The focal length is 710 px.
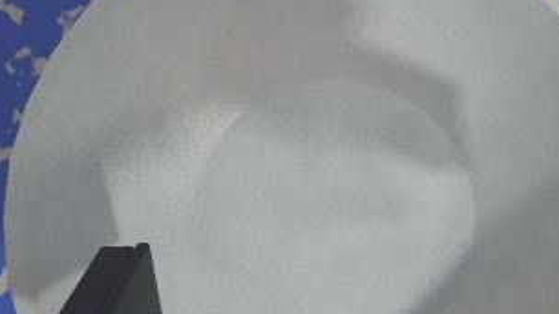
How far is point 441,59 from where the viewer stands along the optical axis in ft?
0.482

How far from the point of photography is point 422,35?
0.478 feet

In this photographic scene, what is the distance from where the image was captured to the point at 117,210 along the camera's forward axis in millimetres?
144

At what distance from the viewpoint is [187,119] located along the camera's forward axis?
151 mm

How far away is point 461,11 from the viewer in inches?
5.47

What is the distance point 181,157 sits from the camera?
0.152 metres

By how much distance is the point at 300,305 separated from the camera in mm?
150

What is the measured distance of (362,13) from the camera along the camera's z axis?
0.480 feet
